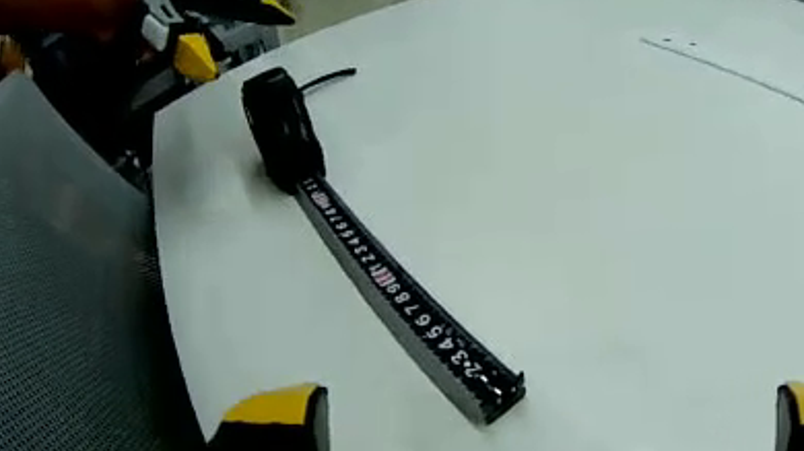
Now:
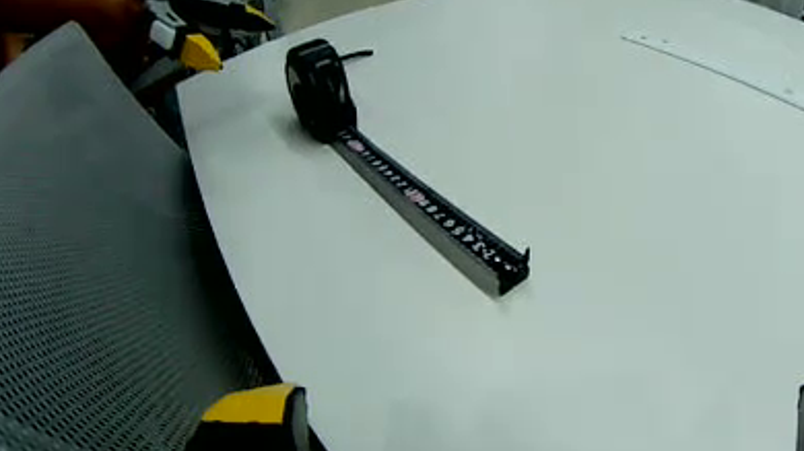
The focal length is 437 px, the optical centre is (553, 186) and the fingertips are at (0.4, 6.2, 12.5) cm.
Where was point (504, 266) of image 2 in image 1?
[491, 389]
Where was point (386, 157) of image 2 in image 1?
[353, 218]
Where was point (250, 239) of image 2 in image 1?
[202, 300]
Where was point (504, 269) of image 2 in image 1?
[492, 393]
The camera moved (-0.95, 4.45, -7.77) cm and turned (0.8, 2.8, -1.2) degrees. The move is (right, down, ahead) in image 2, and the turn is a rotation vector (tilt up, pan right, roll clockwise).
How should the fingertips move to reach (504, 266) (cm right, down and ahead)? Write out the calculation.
In image 1: (491, 389)
Lens distortion: too large to triangulate
Estimated depth ≈ 25.2 cm
Right of the camera = (x − centre x) × depth / focal length = (504 − 553) × 25.2 / 437 = -2.8 cm
Down from the camera = (y − centre y) × depth / focal length = (266 − 186) × 25.2 / 437 = 4.6 cm
From the fingertips = (right, down, depth) − fingertips = (-2.8, 4.6, 25.2) − (0.4, 6.2, 12.5) = (-3.2, -1.6, 12.7) cm
If I closed now, would that point be between the fingertips? no
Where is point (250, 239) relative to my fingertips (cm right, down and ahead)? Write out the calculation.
In image 1: (202, 300)
Lens distortion: too large to triangulate
Estimated depth ≈ 26.5 cm
Right of the camera ≈ -22.4 cm
Down from the camera ≈ 4.0 cm
From the fingertips = (right, down, depth) − fingertips = (-22.4, 4.0, 26.5) − (0.4, 6.2, 12.5) = (-22.8, -2.2, 14.0) cm
If I closed now, would that point be between the fingertips? no
